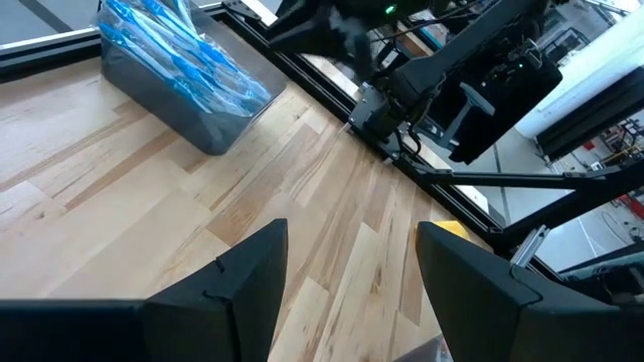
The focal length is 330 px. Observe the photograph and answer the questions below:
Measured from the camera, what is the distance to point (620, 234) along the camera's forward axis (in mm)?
4481

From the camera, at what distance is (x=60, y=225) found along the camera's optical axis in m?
0.274

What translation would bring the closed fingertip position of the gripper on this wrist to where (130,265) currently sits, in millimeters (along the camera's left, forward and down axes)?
(183, 178, 54)

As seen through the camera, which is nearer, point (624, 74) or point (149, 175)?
point (149, 175)

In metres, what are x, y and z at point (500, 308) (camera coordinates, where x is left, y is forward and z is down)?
(-0.035, 0.064, 0.024)

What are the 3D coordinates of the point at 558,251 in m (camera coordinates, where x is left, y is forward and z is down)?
(-2.363, 3.243, 0.686)

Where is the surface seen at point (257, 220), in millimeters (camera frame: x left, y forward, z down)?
(81, 397, 45)

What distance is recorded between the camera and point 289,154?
1.659 feet

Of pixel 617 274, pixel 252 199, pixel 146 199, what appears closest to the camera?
pixel 146 199

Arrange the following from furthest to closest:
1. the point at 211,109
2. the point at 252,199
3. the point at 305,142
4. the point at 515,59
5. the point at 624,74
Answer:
the point at 624,74
the point at 515,59
the point at 305,142
the point at 252,199
the point at 211,109

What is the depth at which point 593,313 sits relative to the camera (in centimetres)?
4.5

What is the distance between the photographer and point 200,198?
1.212ft

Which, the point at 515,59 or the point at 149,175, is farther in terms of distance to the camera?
the point at 515,59

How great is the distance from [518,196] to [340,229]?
373.5 centimetres

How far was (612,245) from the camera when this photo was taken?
429.4 centimetres

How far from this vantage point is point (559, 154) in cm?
484.4

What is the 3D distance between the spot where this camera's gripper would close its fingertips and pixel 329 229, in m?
0.353

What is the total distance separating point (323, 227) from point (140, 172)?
23.6 centimetres

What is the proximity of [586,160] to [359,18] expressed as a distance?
5869 mm

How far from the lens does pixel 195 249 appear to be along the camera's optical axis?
13.03 inches

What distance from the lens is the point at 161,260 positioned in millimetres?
306

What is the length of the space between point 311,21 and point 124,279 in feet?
1.016

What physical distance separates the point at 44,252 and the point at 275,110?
0.372m

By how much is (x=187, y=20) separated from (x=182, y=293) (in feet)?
1.472

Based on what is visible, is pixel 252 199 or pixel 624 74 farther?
pixel 624 74

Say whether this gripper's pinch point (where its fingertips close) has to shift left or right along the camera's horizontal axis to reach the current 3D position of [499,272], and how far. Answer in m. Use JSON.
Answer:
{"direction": "right", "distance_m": 0.028}

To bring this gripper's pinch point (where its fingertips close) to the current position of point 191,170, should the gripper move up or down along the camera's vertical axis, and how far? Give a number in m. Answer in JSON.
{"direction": "up", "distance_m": 0.035}
